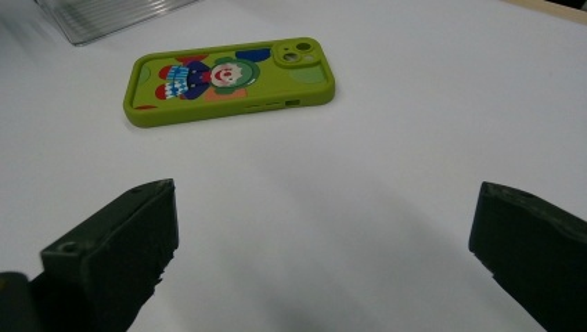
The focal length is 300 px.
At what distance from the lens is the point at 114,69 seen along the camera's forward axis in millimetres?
257

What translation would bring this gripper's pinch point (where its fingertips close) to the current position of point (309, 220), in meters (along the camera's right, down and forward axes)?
(0.000, 0.023, 0.050)

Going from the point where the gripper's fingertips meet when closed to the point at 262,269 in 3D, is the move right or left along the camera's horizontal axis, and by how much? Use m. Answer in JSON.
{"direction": "left", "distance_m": 0.024}

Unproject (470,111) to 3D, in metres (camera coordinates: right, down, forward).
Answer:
(0.126, -0.039, 0.213)

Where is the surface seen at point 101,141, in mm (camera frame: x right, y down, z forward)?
(-131, -16, 204)

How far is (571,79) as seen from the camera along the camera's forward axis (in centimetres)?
23.1

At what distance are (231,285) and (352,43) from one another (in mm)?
228

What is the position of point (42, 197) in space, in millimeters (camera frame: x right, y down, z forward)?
(-149, 19, 177)

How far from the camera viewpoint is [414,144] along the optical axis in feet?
0.638

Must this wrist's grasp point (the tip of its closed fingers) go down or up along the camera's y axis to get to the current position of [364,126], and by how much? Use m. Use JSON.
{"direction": "up", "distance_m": 0.033}

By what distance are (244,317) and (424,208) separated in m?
0.108

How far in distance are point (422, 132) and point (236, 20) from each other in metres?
0.220

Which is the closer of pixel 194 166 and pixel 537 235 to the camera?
pixel 537 235

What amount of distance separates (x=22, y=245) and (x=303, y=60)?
211mm

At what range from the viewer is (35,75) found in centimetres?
25.5

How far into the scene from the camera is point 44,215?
16.9 centimetres

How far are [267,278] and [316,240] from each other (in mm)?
31

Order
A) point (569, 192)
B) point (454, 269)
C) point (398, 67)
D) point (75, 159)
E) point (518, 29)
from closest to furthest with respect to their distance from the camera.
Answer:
point (454, 269) → point (569, 192) → point (75, 159) → point (398, 67) → point (518, 29)

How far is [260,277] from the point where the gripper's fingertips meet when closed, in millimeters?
62

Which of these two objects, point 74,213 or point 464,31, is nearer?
point 74,213

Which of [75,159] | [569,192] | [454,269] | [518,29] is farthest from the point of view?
[518,29]

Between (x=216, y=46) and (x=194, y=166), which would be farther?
(x=216, y=46)

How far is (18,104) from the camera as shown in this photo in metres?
0.232

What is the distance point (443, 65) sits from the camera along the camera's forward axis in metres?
0.248

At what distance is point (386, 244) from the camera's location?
0.501 ft

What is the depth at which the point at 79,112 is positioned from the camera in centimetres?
22.3

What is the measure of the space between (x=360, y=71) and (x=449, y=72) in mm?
71
